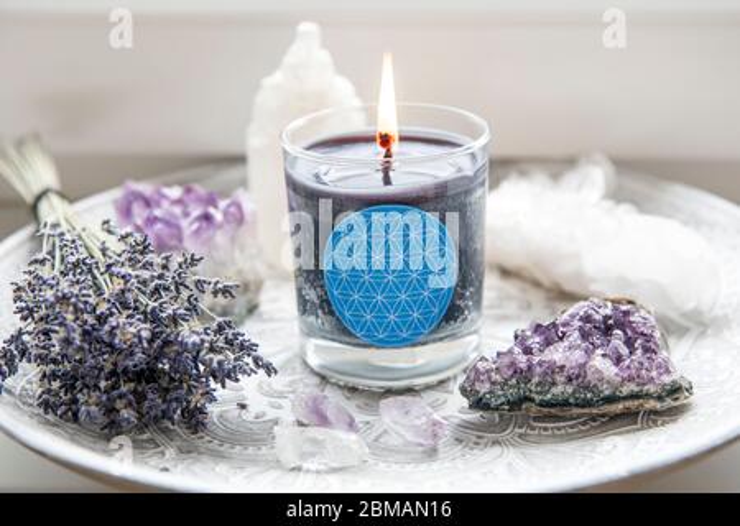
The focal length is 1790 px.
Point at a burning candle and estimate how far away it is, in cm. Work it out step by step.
Pixel: (388, 239)
Endpoints: (388, 55), (388, 387)
Span in pixels = 387 - 55 = 332 px
Actual span ≈ 12.4 cm
Depth = focal length × actual span / span in pixels = 1790 × 12.4 / 332 = 66.9 cm
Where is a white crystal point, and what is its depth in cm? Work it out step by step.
Pixel: (270, 120)
Endpoints: (267, 262), (316, 25)
Span in pixels = √((316 - 267)² + (262 - 25)²) = 242 px
Actual span ≈ 10.5 cm
Depth = focal length × actual span / span in pixels = 1790 × 10.5 / 242 = 77.7 cm
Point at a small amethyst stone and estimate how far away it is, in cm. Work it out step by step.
Pixel: (581, 365)
Endpoints: (462, 382), (666, 355)
Span in pixels = √((666 - 462)² + (382 - 355)²) = 206 px
Actual span ≈ 7.4 cm
Depth = focal length × actual span / span in pixels = 1790 × 7.4 / 206 = 64.3 cm
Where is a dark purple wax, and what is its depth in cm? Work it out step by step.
Pixel: (403, 189)
Endpoints: (293, 226), (484, 212)
Span in pixels = √((484 - 293)² + (226 - 212)²) = 192 px
Actual span ≈ 7.1 cm
Depth = focal length × actual span / span in pixels = 1790 × 7.1 / 192 = 66.2 cm
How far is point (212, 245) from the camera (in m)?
0.734
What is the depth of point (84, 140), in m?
0.872
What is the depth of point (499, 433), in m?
0.645
